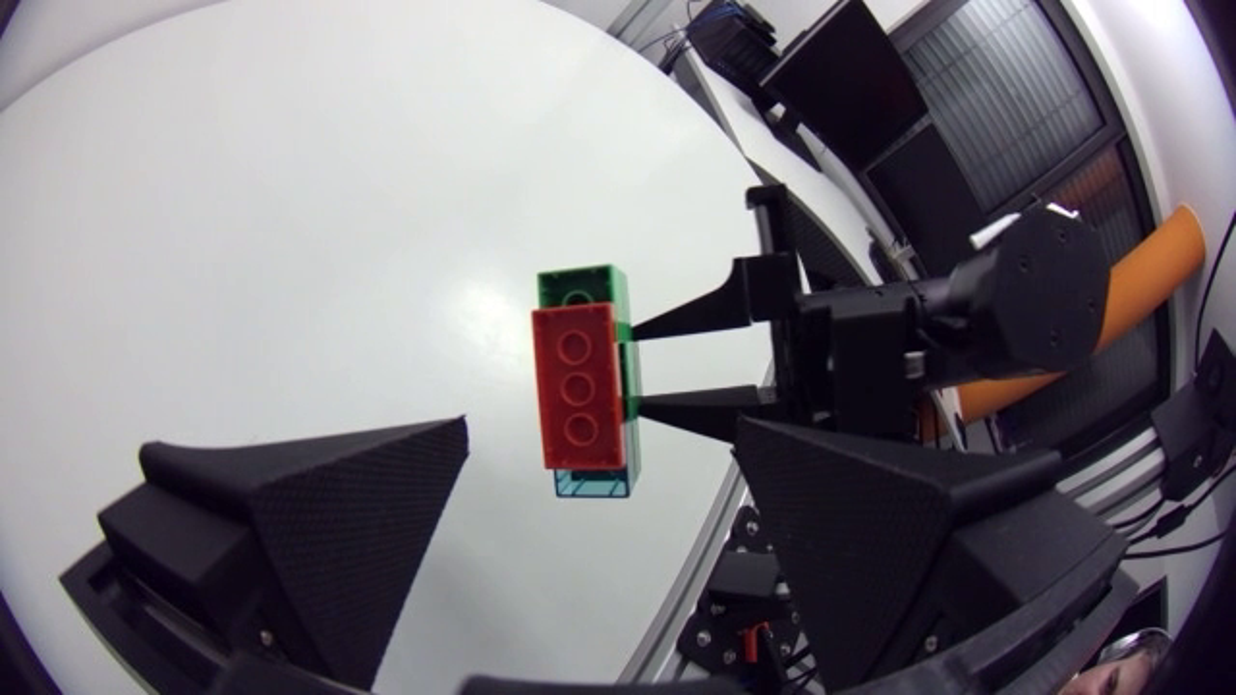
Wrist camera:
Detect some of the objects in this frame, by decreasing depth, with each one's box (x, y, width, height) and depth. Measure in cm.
1. black computer monitor: [863, 124, 124, 152]; 133.6 cm
2. black computer monitor: [761, 0, 166, 170]; 104.7 cm

